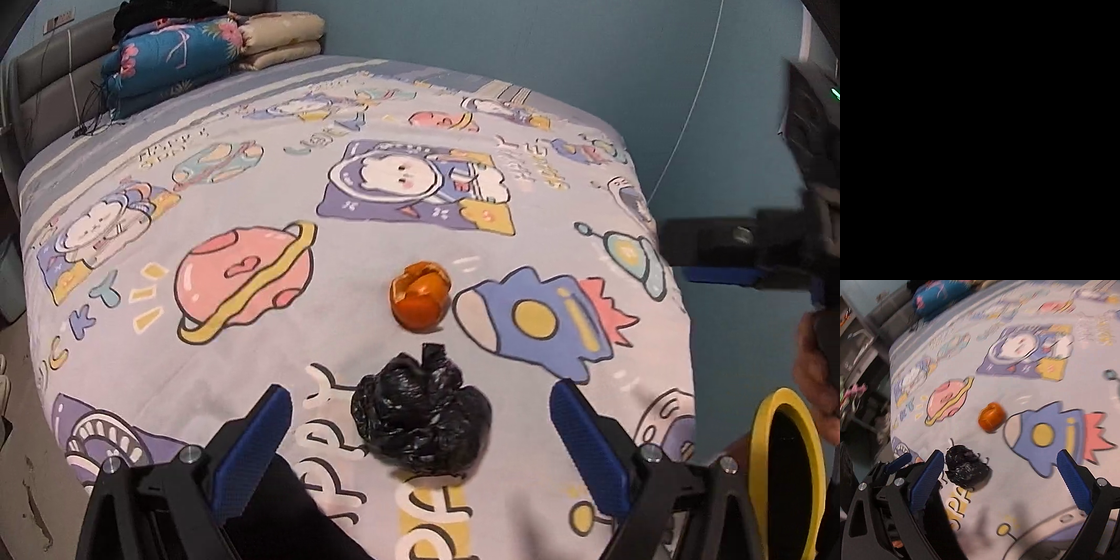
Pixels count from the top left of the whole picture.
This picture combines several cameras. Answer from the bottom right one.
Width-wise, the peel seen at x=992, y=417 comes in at 59 mm.
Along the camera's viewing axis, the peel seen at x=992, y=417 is 288 mm out.
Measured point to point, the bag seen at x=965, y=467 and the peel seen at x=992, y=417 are 109 mm apart.
